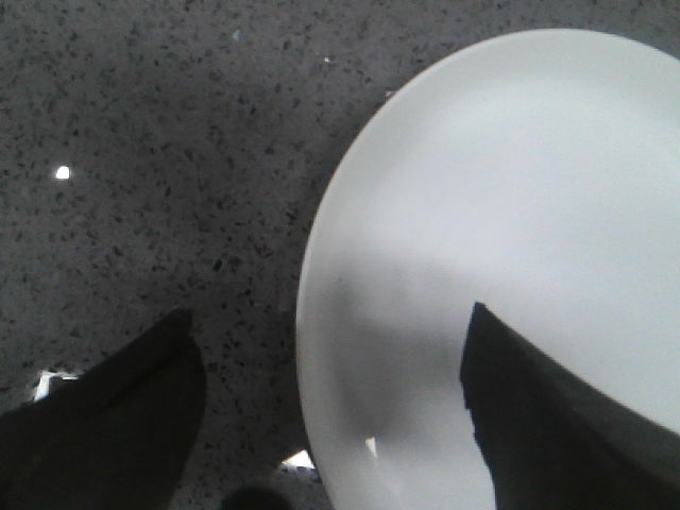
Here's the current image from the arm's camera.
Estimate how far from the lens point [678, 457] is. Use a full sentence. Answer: From where the picture was taken, point [678, 457] is about 6.6 cm away.
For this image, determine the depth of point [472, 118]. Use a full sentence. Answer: The depth of point [472, 118] is 17.2 cm.
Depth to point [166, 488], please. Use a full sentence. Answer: Point [166, 488] sits 9.1 cm from the camera.
